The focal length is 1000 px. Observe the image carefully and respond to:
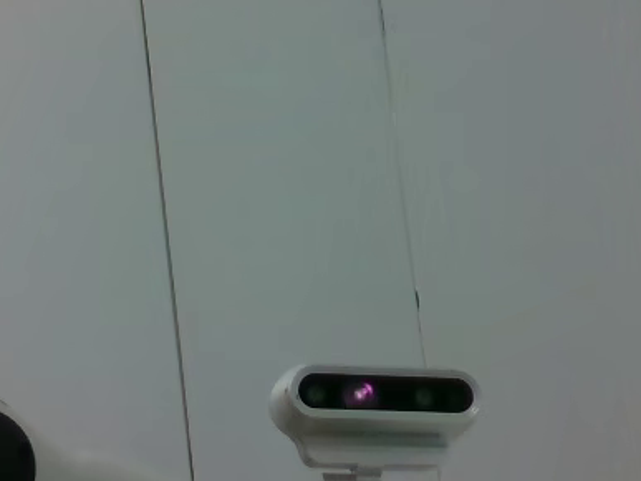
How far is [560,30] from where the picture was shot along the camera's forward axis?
4.738ft

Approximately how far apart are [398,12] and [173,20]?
0.344 metres

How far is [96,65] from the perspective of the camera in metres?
1.545

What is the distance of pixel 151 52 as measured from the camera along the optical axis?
5.041 feet

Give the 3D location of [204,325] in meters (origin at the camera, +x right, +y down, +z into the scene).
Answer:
(-0.173, 0.127, 1.485)

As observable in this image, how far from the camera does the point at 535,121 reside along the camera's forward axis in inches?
56.61

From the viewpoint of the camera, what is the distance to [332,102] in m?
1.486

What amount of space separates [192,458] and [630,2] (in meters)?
0.904

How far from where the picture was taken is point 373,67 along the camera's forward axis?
4.861ft

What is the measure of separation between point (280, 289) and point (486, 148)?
1.181 feet

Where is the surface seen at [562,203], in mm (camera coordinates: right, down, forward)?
(339, -52, 1422)

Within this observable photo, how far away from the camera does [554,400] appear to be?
139.9 cm

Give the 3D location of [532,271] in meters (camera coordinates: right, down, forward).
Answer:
(0.298, 0.043, 1.420)

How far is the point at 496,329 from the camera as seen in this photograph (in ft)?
4.659

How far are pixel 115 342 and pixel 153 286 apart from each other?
103 mm

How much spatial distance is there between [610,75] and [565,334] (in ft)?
1.207

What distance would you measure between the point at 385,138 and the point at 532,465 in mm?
505

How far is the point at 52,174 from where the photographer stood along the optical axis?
1.541 meters
